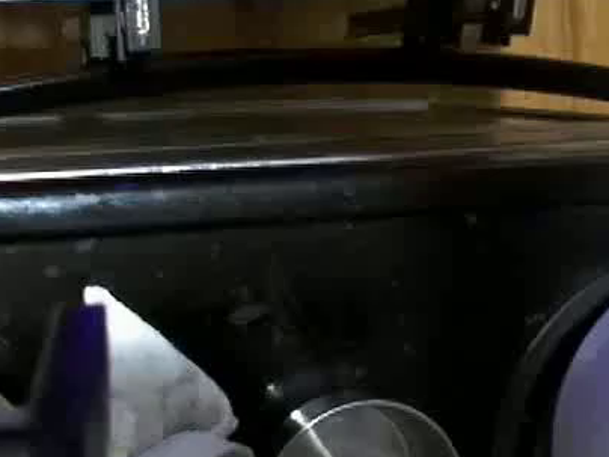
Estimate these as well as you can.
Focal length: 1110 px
Distance of the point at (240, 331) from the lens?
(1) 270 mm (2) 1196 mm (3) 568 mm
3
The point at (246, 168) is how far from the camera?
(1) 565 mm (2) 346 mm
1
Could you estimate how far the point at (505, 233) is from the camera?
(1) 139 mm (2) 292 mm (3) 614 mm (4) 66 mm
3
At what distance from the camera does the point at (365, 168) appear?
(1) 843 mm (2) 1218 mm (3) 403 mm (4) 583 mm
4
How far into the scene is the point at (424, 154), counting from the camera?
(1) 387 mm (2) 158 mm (3) 606 mm (4) 247 mm
3
